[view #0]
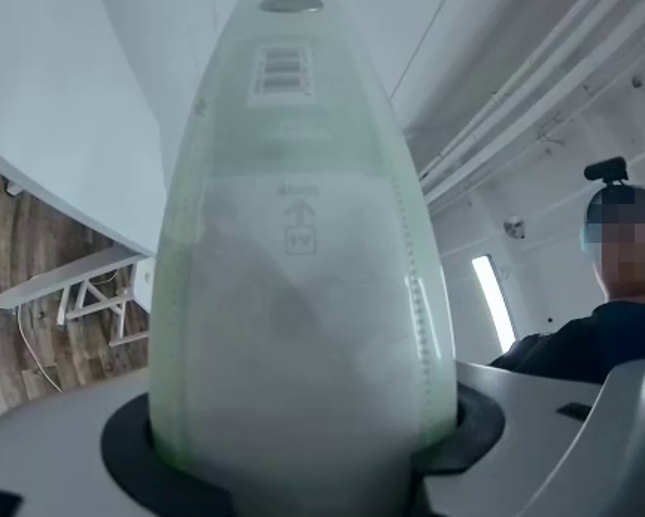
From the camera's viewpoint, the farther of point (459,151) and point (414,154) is point (414,154).
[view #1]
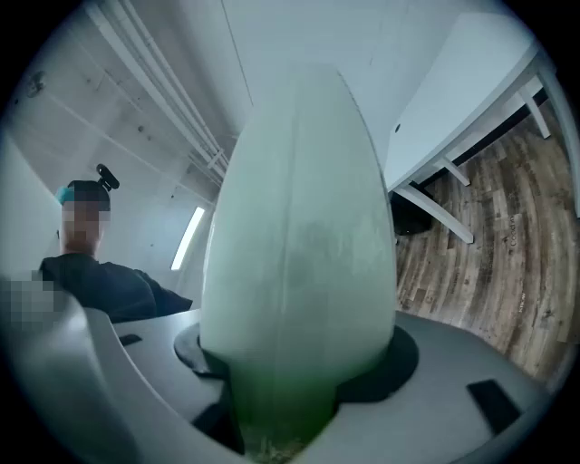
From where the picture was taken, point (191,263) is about 8.9 ft away.
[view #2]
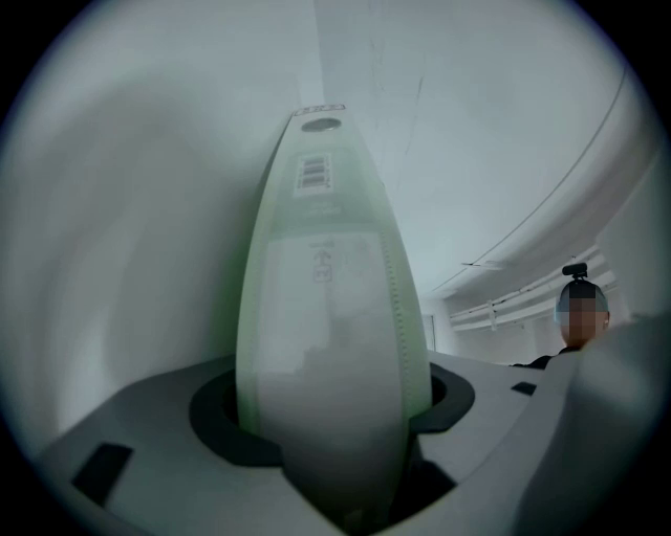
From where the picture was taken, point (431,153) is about 1.7 ft away.
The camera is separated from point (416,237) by 3.3 ft.
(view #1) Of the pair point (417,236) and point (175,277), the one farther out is point (175,277).
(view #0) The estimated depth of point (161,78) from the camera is 2.0 ft.
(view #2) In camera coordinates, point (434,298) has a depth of 6.6 ft.
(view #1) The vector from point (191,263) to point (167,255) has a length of 2.0 ft.
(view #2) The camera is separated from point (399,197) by 2.4 ft.
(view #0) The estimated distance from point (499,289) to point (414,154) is 5.1 ft.
